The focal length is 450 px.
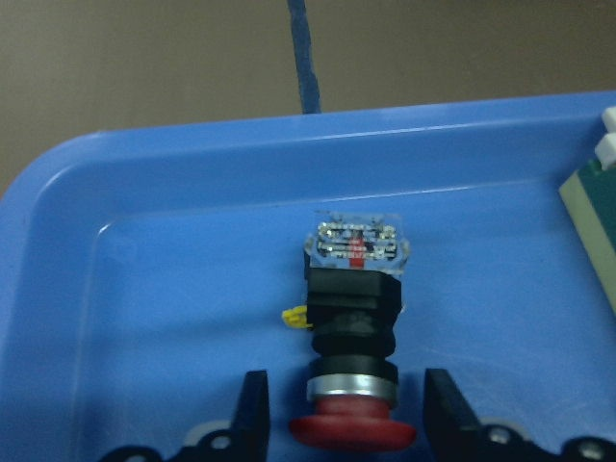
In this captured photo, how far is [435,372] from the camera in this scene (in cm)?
14.2

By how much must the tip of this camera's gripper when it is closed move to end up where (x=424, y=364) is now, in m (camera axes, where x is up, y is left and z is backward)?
(0.008, -0.030, -0.006)

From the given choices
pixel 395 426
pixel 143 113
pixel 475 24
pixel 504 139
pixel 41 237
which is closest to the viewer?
pixel 395 426

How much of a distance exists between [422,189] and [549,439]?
11.8 centimetres

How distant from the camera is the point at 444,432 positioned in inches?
4.63

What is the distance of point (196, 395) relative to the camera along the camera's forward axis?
161 millimetres

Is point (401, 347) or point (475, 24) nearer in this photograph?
point (401, 347)

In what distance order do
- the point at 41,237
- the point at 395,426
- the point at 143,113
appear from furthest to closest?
1. the point at 143,113
2. the point at 41,237
3. the point at 395,426

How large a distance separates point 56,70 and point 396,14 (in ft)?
0.64

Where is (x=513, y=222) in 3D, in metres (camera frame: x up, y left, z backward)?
(0.003, -0.088, -0.194)

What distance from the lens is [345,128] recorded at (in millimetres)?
180

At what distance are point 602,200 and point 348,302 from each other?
0.11 meters

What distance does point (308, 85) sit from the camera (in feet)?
0.78

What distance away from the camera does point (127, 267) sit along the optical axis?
0.605 ft

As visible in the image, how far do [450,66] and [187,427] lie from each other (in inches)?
8.54

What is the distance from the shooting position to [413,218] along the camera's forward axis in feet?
0.64

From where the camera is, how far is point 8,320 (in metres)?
0.14

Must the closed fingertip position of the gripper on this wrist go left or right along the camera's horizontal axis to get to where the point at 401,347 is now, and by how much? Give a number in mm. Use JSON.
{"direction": "right", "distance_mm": 22}

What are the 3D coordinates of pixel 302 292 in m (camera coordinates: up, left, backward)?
(-0.025, 0.004, -0.180)

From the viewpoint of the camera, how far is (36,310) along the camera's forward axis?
0.15 m

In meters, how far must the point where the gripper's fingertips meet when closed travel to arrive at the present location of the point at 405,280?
0.05

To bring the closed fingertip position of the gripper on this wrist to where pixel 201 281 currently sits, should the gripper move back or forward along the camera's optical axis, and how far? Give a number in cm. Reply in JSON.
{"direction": "forward", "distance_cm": 2.1}

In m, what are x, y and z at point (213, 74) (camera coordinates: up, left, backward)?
(0.084, 0.053, -0.240)

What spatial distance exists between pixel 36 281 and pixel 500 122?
187mm

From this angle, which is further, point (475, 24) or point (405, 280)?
point (475, 24)

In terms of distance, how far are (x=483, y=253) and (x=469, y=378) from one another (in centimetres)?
5.3
